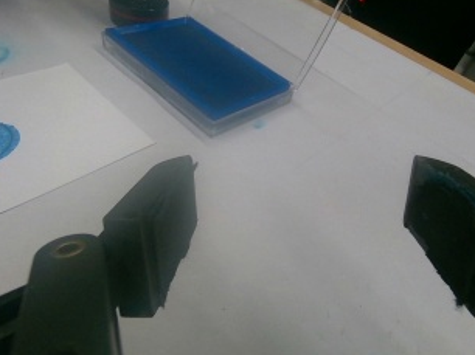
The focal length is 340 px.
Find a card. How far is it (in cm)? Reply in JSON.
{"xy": [41, 138], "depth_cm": 19.2}
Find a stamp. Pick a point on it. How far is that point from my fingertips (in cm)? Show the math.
Where the fingertips would meet: at (300, 188), depth ~ 11.2 cm
Stamp: at (137, 6), depth ~ 29.4 cm
Ahead = object depth - fingertip depth = 29.4 - 11.2 = 18.2 cm
Right of the fingertips ~ -12.9 cm
Down from the fingertips ~ -14.9 cm
Total distance = sqrt(ahead**2 + right**2 + down**2) = sqrt(18.2**2 + (-12.9)**2 + (-14.9)**2) = 26.8 cm
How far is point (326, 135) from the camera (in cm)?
26.1
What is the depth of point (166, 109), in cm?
23.7
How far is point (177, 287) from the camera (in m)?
0.150
